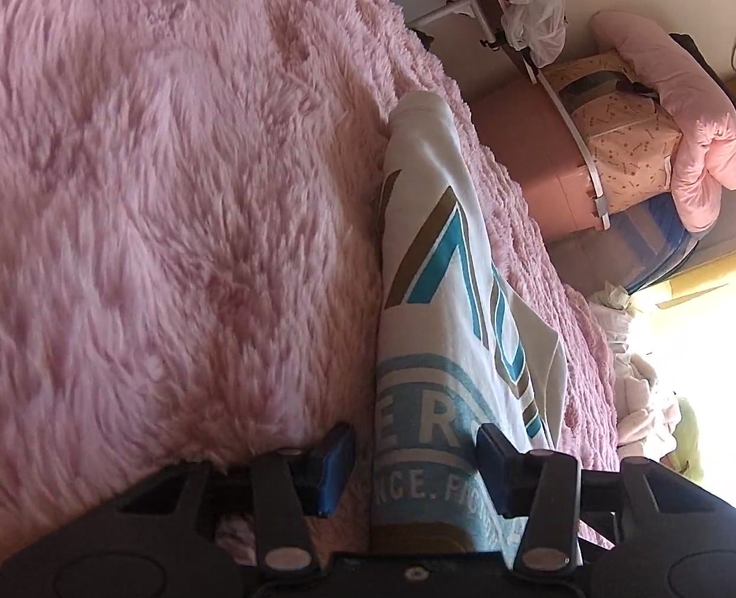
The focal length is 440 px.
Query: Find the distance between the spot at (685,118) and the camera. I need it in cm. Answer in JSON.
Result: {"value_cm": 97.9}
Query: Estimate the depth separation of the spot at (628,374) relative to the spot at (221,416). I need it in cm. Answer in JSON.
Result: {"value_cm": 118.7}
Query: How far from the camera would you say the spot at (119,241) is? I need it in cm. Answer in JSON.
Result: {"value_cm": 9.0}
